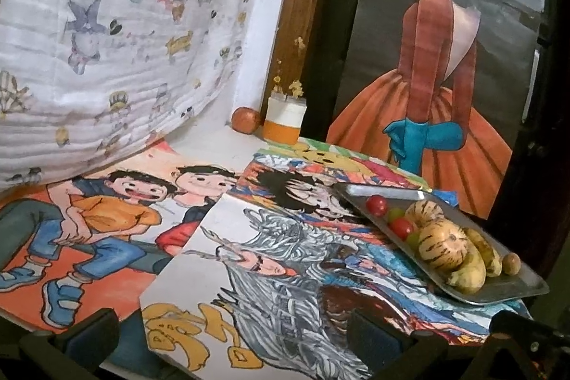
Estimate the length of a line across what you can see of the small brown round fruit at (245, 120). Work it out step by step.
Physical span ~ 6.5 cm
Edges: (232, 116), (260, 125)
Span in the image = sqrt((260 - 232)**2 + (125 - 116)**2) = 29 px
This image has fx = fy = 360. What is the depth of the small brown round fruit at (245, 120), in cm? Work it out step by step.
Distance from the camera = focal length * physical span / span in the image = 360 * 6.5 / 29 = 80.7 cm
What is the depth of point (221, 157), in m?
0.548
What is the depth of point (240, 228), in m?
0.313
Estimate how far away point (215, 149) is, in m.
0.581
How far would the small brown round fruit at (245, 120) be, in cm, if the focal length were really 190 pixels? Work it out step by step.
Distance from the camera = focal length * physical span / span in the image = 190 * 6.5 / 29 = 42.6 cm
